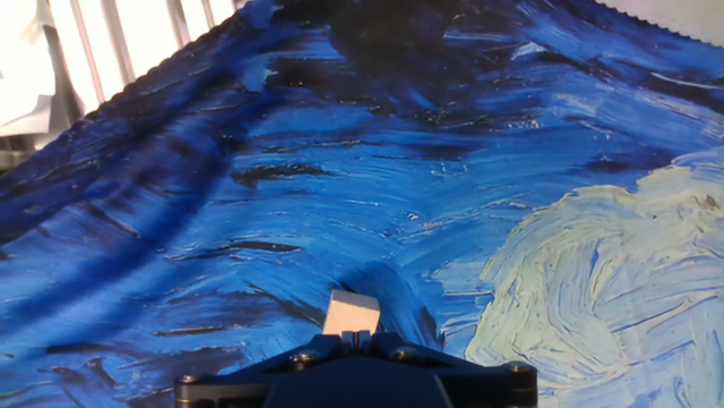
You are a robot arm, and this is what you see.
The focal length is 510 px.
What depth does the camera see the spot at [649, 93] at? ~326 millimeters
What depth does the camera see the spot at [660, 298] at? ~335 millimeters
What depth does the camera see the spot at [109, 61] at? ~314 millimeters
